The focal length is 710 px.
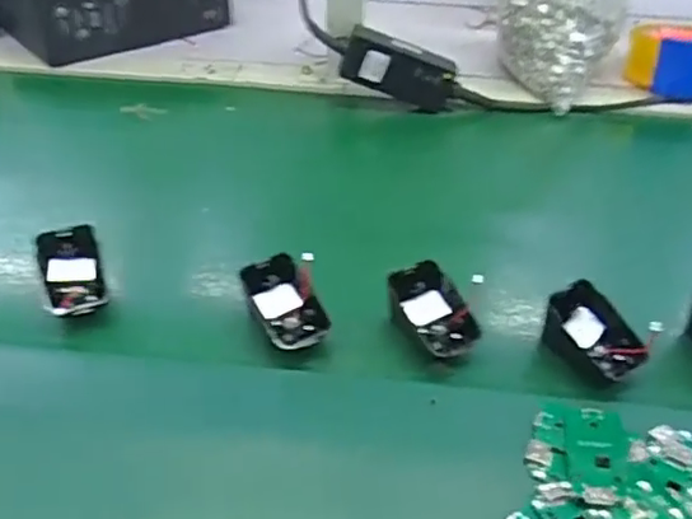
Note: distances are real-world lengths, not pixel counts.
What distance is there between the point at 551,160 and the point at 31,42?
24.95 inches

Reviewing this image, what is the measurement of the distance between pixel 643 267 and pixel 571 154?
0.200 metres

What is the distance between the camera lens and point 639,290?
953 mm

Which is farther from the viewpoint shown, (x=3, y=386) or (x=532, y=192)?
(x=532, y=192)

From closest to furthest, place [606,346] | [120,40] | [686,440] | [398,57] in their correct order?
[686,440], [606,346], [398,57], [120,40]

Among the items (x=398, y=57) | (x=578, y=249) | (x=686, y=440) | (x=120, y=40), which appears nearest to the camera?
(x=686, y=440)

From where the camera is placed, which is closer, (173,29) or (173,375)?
(173,375)

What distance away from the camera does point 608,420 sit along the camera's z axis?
42.3 centimetres

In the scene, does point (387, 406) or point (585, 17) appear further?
point (585, 17)

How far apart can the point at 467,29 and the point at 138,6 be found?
404 millimetres

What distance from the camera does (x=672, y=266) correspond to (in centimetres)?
93.2

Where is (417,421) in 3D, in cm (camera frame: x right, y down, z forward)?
(4.5, 10.1, 44.1)

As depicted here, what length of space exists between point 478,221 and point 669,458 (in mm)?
506

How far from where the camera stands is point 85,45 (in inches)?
31.71

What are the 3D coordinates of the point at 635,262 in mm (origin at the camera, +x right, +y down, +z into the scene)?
(387, 4, 950)

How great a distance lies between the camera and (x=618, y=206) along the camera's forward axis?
91.0 centimetres

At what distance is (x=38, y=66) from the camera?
81.7cm

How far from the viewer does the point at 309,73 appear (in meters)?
0.794

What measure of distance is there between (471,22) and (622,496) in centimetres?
68.3

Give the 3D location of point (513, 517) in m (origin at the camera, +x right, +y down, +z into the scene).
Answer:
(0.091, 0.140, 0.385)

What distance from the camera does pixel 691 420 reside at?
0.442 m

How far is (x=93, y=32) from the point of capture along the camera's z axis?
31.73 inches

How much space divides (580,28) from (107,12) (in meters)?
0.523
